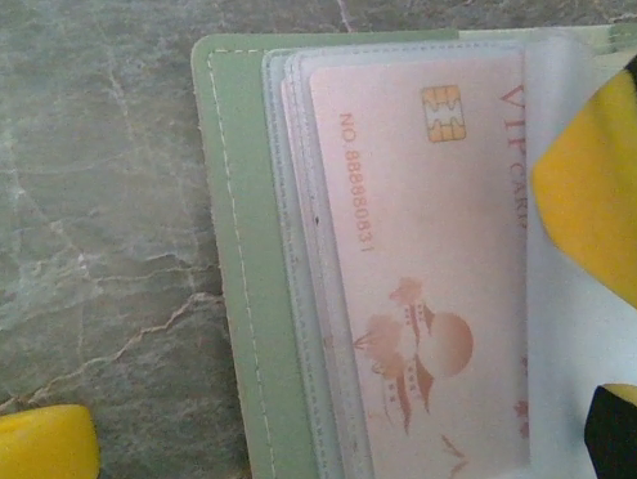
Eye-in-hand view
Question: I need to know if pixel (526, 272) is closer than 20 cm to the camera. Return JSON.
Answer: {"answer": true}

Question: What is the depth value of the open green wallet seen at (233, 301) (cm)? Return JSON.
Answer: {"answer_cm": 9.9}

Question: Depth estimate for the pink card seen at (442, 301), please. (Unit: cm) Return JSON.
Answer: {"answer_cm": 10.2}

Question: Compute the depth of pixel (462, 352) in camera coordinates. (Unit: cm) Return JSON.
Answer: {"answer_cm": 10.3}

